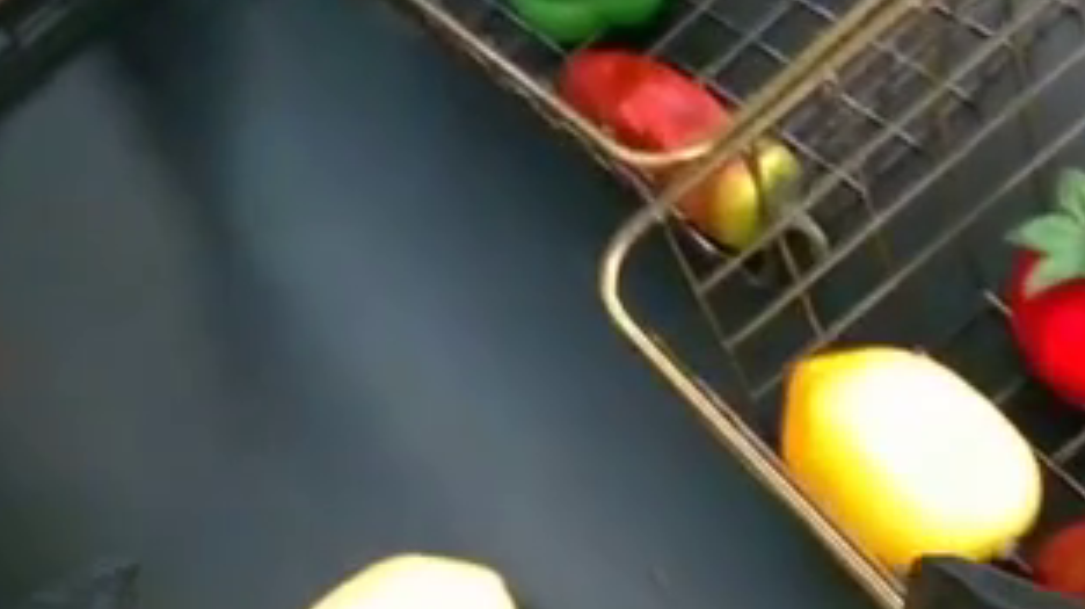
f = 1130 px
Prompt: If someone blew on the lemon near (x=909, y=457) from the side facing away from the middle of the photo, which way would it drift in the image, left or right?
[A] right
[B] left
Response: [B] left

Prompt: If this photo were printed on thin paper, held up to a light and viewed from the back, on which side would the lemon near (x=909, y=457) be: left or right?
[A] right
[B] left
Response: [B] left

